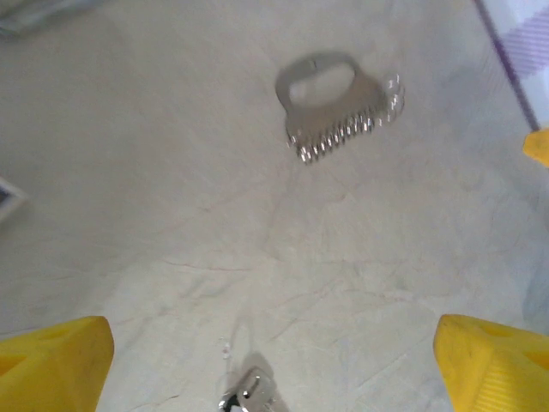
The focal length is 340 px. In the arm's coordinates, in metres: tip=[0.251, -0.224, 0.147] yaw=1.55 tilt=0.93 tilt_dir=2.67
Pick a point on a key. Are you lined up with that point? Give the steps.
Key: pixel (250, 394)
Where the gripper would land if lowered vertically: (161, 332)
Error right in the image ≈ 0.058 m
Error up in the image ≈ -0.037 m
Image right, in the arm's axes = (cos(yaw), sin(yaw)) = (cos(1.55), sin(1.55)) = (0.021, 1.000)
Image up, in the arm's axes = (-sin(yaw), cos(yaw)) = (-1.000, 0.021)
Move = error right · image right + error up · image up = 0.058 · (0.021, 1.000) + (-0.037) · (-1.000, 0.021) = (0.038, 0.057) m
Target = tip + move = (0.251, -0.224) + (0.038, 0.057) = (0.289, -0.167) m
Length of the move = √(0.038² + 0.057²) = 0.069 m
Lined up (within 0.02 m)? 0.069 ≥ 0.02, so no
